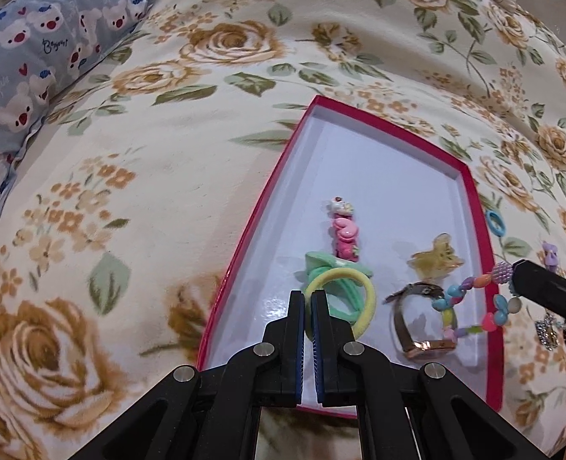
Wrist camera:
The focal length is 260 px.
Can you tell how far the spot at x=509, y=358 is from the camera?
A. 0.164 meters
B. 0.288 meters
A
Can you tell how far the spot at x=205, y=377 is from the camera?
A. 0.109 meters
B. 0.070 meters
B
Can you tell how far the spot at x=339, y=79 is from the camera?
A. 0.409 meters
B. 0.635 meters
A
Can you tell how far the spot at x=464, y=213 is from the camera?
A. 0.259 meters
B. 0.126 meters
A
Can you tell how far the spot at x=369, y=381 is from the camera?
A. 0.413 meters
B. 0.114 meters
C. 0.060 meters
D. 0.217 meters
C
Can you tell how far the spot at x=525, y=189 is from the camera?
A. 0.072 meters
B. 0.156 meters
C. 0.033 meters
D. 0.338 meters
D
